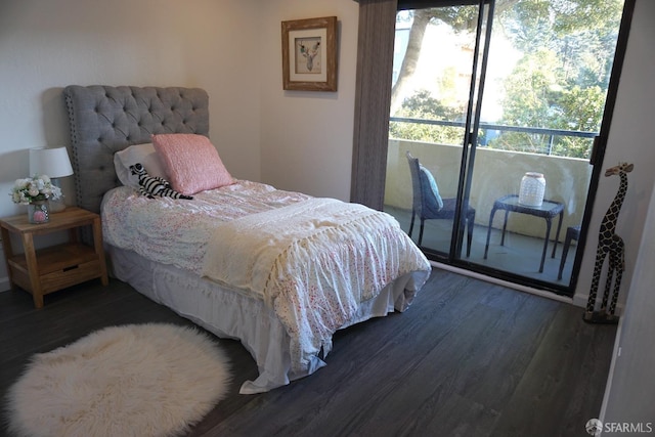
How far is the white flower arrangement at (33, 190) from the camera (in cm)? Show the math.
Endpoints: (11, 195), (60, 188)
Real size: about 30.4 cm
Apparent size = sqrt((60 - 11)^2 + (195 - 188)^2) = 49 px
Focal length: about 420 px
Depth = focal length * real size / apparent size = 420 * 30.4 / 49 = 260.6 cm
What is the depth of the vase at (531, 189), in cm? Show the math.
Endpoints: (531, 171), (532, 207)
Real size: about 26.4 cm
Apparent size = sqrt((532 - 531)^2 + (207 - 171)^2) = 36 px
Depth = focal length * real size / apparent size = 420 * 26.4 / 36 = 308.0 cm
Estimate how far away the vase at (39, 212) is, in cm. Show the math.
Endpoints: (37, 200), (37, 224)
Real size: about 14.8 cm
Apparent size = 224 - 200 = 24 px
Depth = focal length * real size / apparent size = 420 * 14.8 / 24 = 259.0 cm
